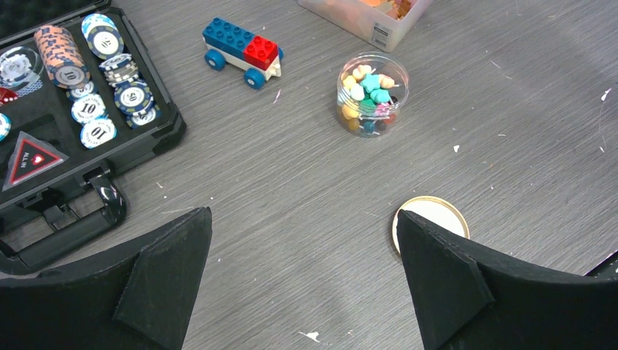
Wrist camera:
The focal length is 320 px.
Operator: Measure the gap from the fingertips to the round lid.
A) 44.3 cm
B) 25.9 cm
Robot: B) 25.9 cm
Operator: how far forward must the claw go to be level with the case seen at (37, 198)
A) 6.4 cm
B) 10.7 cm
C) 17.8 cm
Robot: B) 10.7 cm
Operator: If the hand keeps moving straight where it points, how far until the fingertips are level with the triangle?
A) 1.5 cm
B) 6.9 cm
C) 3.2 cm
D) 14.9 cm
Robot: D) 14.9 cm
Operator: Lateral offset, tool tip to the triangle?
A) left 29.1 cm
B) right 29.1 cm
Robot: A) left 29.1 cm
Operator: which way to nudge the arm for the case seen at (37, 198), left or right
A) right
B) left
Robot: B) left
